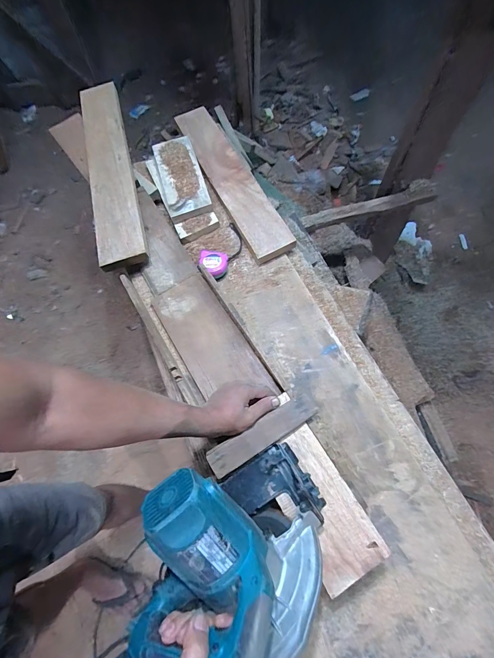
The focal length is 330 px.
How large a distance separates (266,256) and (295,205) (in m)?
0.670

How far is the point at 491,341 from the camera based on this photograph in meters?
1.547

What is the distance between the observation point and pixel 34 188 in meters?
1.871

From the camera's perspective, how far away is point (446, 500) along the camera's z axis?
0.571 m

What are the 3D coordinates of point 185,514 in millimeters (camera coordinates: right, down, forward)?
(-64, 193, 345)

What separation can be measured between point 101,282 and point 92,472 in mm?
844

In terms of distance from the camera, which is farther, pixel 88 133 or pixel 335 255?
pixel 335 255

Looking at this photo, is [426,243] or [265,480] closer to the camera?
[265,480]

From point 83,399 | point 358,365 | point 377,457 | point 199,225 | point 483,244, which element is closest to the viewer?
point 83,399

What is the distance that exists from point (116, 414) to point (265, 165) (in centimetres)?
158.4

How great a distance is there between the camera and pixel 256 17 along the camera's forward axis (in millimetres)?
1393

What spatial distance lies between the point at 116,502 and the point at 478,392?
1.516m

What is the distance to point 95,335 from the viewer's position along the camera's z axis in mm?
1487

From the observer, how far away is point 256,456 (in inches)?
21.07

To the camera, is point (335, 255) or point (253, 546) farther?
point (335, 255)

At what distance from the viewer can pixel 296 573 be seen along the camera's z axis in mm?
414

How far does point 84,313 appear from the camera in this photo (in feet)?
5.025

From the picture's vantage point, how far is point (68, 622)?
1043 millimetres

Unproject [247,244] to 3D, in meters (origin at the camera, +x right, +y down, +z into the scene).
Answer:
(0.002, -0.211, 0.828)

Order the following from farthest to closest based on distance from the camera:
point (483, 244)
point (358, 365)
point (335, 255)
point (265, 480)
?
1. point (483, 244)
2. point (335, 255)
3. point (358, 365)
4. point (265, 480)

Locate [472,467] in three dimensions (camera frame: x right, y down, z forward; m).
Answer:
(0.925, 0.569, 1.359)

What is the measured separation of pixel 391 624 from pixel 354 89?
2.655 meters

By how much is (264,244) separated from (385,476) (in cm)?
54.5
